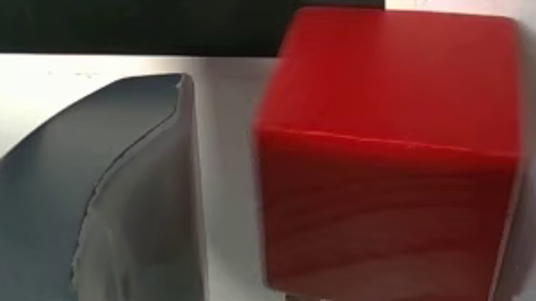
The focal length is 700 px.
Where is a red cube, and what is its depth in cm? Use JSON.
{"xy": [390, 125], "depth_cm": 10.4}
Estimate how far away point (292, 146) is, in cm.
10.8
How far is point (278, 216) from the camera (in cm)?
11.7
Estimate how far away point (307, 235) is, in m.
0.12
